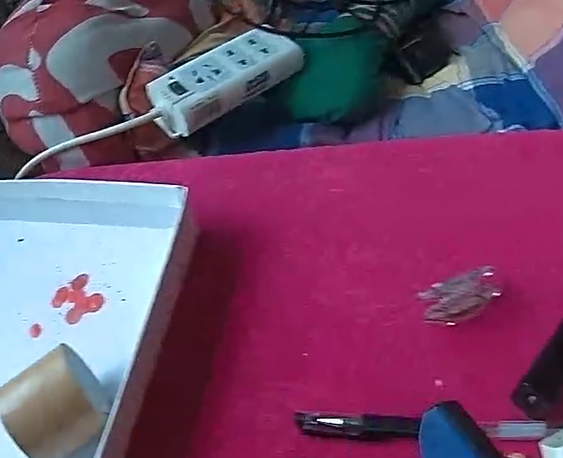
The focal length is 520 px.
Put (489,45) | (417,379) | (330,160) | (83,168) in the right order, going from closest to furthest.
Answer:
(417,379) < (330,160) < (83,168) < (489,45)

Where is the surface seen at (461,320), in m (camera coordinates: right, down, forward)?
(0.100, 0.048, 0.268)

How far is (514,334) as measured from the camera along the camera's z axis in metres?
0.259

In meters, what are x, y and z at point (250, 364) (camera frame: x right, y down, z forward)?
(-0.016, 0.075, 0.279)

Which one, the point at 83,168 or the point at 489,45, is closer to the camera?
the point at 83,168

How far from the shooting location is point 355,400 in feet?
0.841

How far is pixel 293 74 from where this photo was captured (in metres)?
0.434

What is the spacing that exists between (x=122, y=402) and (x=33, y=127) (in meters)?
0.270

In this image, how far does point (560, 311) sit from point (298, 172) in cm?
19.7

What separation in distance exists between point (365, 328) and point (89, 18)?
353 mm

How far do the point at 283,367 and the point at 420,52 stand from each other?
13.11 inches

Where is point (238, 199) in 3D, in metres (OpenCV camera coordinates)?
(-0.029, -0.020, 0.354)

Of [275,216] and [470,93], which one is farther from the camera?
[470,93]

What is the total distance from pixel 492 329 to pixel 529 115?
20.3 centimetres

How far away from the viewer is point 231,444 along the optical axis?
0.253 m

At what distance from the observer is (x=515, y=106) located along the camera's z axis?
1.269 ft

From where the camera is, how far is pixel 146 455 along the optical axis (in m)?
0.254

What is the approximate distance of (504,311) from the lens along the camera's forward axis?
0.881 ft

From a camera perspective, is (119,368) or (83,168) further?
(83,168)

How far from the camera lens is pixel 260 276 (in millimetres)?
313

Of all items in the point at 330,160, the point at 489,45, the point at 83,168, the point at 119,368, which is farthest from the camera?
the point at 489,45

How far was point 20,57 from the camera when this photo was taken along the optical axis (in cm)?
39.8

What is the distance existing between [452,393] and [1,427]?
270 millimetres
